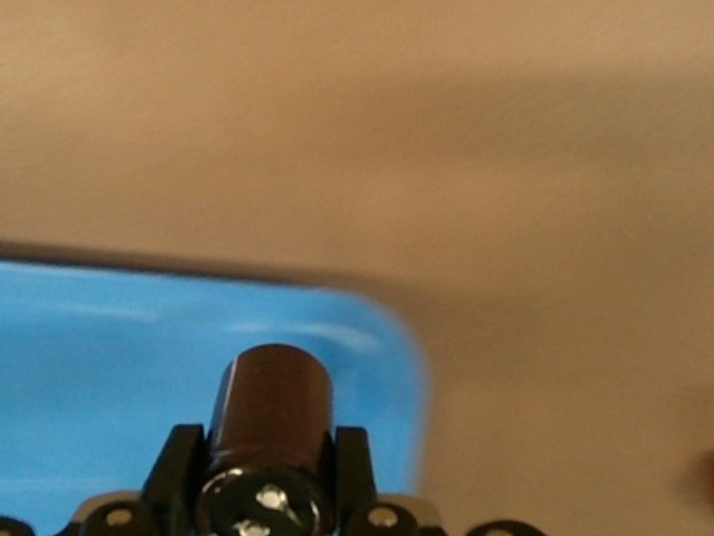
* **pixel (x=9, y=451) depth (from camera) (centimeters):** 26
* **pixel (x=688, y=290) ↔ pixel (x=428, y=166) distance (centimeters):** 12
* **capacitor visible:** yes
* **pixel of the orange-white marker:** no orange-white marker in view
